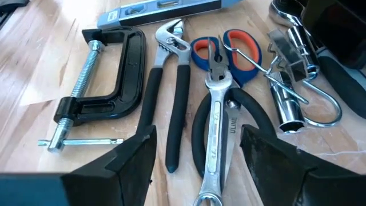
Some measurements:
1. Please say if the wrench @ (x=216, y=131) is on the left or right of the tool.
right
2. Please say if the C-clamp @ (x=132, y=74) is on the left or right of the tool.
left
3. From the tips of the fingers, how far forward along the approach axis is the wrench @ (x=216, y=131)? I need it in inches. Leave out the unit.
1.4
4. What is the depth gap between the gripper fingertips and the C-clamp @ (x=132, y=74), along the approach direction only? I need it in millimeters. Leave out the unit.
112
